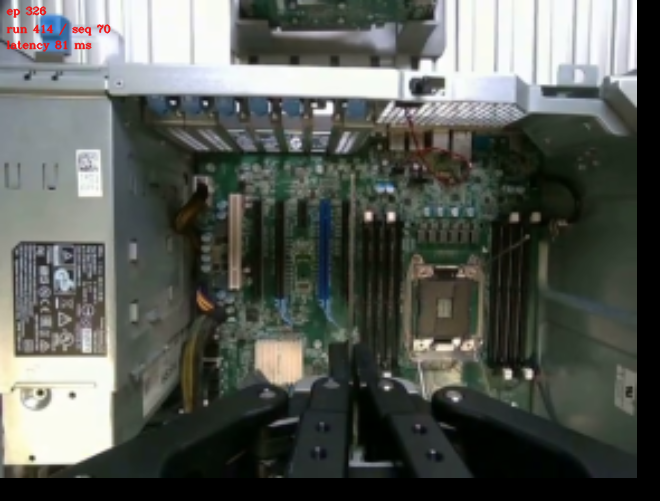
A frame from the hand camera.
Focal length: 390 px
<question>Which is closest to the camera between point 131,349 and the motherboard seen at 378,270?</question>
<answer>point 131,349</answer>
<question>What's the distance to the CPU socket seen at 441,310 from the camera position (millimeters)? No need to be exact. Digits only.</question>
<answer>374</answer>
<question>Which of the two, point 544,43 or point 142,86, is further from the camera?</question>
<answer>point 544,43</answer>
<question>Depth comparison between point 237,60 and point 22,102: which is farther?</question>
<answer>point 237,60</answer>
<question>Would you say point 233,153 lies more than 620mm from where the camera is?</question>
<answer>No.</answer>
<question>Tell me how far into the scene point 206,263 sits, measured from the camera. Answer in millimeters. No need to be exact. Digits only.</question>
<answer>361</answer>
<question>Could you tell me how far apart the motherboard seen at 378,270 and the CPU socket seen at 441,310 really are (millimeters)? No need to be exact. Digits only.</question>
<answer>73</answer>
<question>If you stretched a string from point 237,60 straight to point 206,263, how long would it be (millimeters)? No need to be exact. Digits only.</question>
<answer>196</answer>
